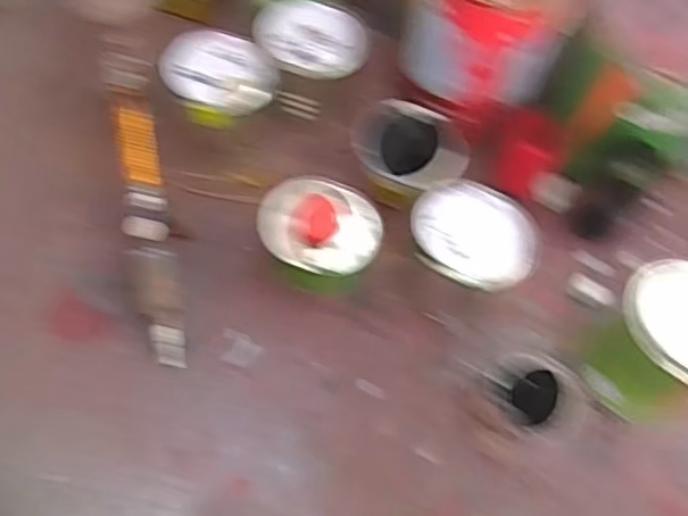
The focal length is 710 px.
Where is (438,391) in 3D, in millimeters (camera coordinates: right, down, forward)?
(92, 130, 699)

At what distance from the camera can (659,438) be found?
69.0 cm

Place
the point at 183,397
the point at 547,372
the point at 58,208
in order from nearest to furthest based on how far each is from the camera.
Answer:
1. the point at 547,372
2. the point at 183,397
3. the point at 58,208

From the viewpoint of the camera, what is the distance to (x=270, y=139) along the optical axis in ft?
2.614

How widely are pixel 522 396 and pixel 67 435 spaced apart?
1.370 feet

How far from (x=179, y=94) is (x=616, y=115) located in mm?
436

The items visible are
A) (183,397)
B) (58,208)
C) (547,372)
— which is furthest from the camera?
(58,208)

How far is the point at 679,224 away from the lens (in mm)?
815

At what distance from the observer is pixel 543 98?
0.738 metres

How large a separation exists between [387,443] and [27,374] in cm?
35.3

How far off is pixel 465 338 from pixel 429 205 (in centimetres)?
15.2

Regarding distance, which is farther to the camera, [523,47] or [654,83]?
[523,47]

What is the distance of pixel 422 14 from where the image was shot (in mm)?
702

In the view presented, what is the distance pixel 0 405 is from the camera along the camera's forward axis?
66.5 centimetres

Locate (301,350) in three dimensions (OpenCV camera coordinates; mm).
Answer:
(-42, 91, 696)

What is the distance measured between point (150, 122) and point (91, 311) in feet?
0.662

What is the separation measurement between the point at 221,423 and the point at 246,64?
36.2 cm

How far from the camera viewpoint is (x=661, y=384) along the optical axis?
2.314 ft

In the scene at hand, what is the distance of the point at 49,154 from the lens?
2.521ft

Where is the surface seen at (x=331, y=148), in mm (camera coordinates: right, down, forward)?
(-14, -125, 797)

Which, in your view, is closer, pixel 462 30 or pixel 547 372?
pixel 547 372

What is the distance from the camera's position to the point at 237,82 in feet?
2.367

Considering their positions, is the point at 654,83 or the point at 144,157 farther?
the point at 144,157
